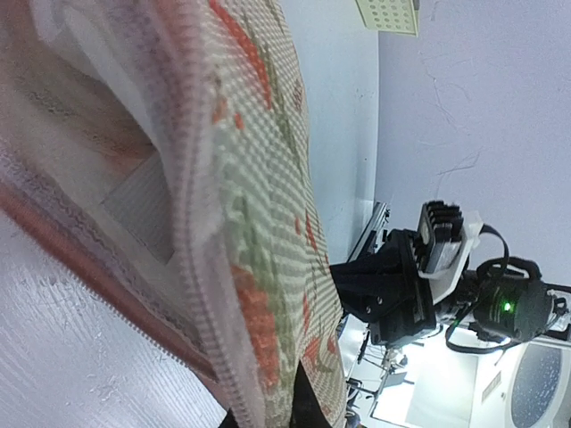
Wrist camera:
Query: Please estimate how far the surface at column 75, row 398 lies from the surface at column 324, row 125.
[A] 215mm
[B] 330mm
[C] 506mm
Result: B
Query: Figure out whether the surface at column 455, row 315 or the surface at column 194, row 304 is nearer the camera.
[A] the surface at column 194, row 304
[B] the surface at column 455, row 315
Result: A
Query: Please verify whether the lens is less than 200mm from the surface at column 75, row 398.
[A] Yes
[B] No
Result: A
Query: The surface at column 28, row 170 vs the surface at column 335, row 183, which is nearer the lens?
[A] the surface at column 28, row 170
[B] the surface at column 335, row 183
Result: A
Query: nearer the camera? the surface at column 511, row 379 or the surface at column 324, row 125
[A] the surface at column 511, row 379
[B] the surface at column 324, row 125
Result: B
